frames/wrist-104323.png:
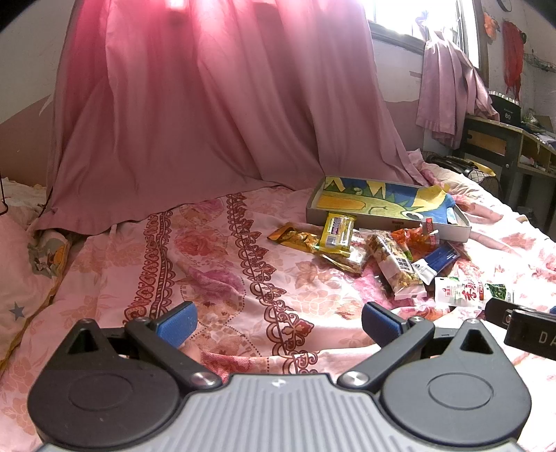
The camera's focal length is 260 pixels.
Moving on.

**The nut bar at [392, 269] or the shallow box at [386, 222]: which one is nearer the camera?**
the nut bar

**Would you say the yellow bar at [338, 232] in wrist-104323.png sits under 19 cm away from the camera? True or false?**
false

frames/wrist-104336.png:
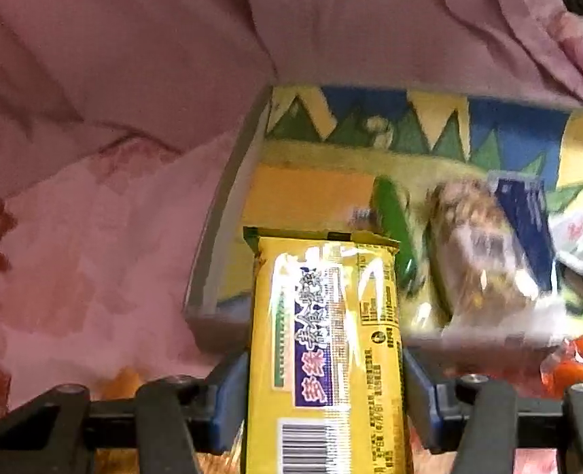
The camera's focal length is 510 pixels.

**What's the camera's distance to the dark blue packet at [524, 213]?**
roughly 33.3 cm

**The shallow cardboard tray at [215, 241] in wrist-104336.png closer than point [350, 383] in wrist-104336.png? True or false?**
false

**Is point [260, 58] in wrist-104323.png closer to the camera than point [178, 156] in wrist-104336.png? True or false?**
false

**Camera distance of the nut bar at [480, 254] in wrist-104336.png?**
roughly 25.4 cm

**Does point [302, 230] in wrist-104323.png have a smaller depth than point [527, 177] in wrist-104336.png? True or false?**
false

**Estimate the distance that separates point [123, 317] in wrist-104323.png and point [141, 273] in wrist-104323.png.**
roughly 11.8 cm

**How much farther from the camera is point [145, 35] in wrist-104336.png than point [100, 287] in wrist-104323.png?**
12.6 cm

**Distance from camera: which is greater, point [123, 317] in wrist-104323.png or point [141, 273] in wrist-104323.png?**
point [141, 273] in wrist-104323.png

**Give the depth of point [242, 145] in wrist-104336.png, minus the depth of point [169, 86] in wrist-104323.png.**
-20.2 cm

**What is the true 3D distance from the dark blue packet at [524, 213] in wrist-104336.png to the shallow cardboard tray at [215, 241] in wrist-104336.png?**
roughly 21.6 cm

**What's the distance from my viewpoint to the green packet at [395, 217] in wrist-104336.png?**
roughly 30.3 cm

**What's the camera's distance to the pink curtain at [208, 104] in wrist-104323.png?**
roughly 62.4 cm

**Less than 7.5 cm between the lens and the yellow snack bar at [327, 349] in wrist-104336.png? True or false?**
false

